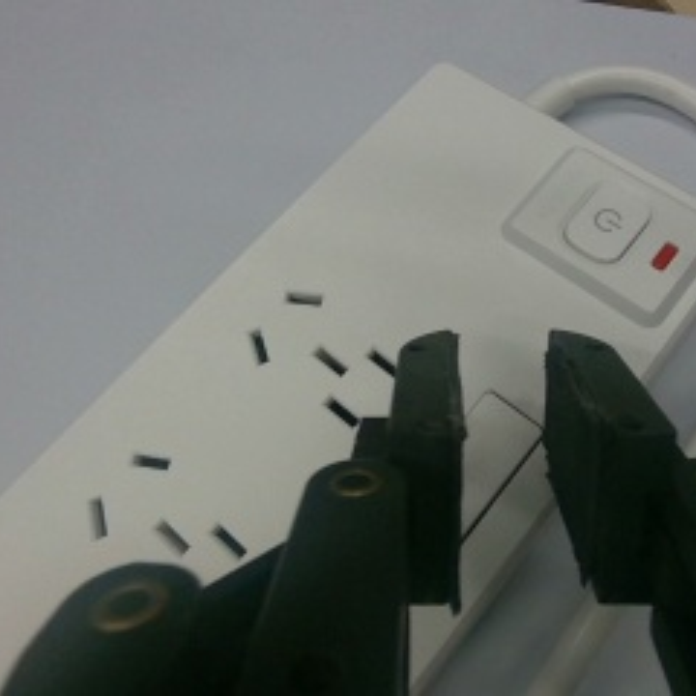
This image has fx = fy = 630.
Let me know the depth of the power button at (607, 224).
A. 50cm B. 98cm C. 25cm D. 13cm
D
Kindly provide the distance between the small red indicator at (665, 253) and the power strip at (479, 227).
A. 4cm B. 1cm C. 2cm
A
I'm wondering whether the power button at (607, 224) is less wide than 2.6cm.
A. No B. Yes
B
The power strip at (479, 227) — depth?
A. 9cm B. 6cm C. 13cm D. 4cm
C
